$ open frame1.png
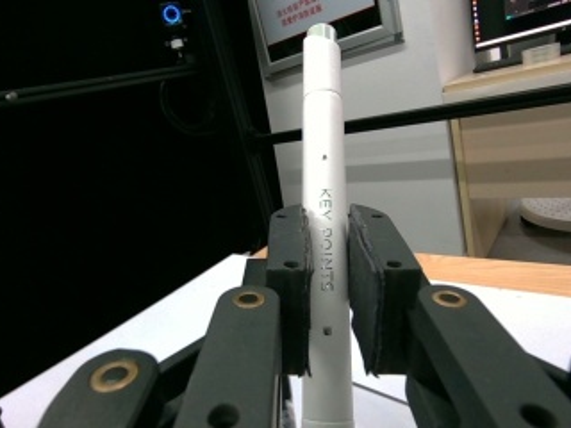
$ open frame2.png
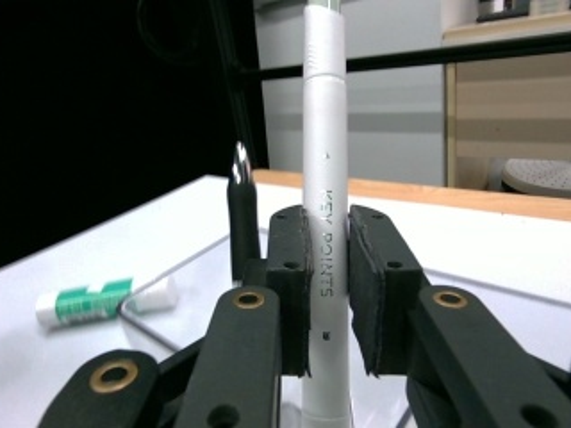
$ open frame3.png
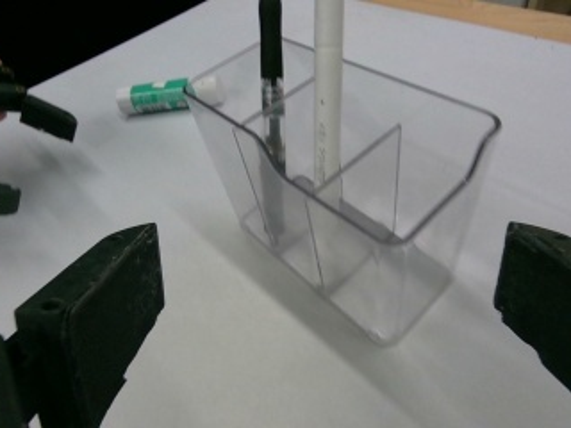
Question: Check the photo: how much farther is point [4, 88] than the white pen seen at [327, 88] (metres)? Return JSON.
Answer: {"estimate_m": 0.12}

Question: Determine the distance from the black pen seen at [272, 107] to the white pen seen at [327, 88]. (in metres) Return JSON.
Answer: {"estimate_m": 0.03}

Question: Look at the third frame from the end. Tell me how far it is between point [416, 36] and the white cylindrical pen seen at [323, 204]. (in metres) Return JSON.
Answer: {"estimate_m": 1.34}

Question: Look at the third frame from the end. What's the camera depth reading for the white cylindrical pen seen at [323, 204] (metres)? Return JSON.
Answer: {"estimate_m": 0.11}

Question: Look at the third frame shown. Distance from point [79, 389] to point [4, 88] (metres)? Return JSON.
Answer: {"estimate_m": 0.32}

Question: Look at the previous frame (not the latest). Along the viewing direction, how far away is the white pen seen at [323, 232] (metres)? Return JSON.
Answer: {"estimate_m": 0.10}

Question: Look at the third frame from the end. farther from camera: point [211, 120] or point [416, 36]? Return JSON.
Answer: {"estimate": "point [211, 120]"}

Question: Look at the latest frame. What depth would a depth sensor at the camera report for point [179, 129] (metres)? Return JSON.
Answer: {"estimate_m": 0.34}

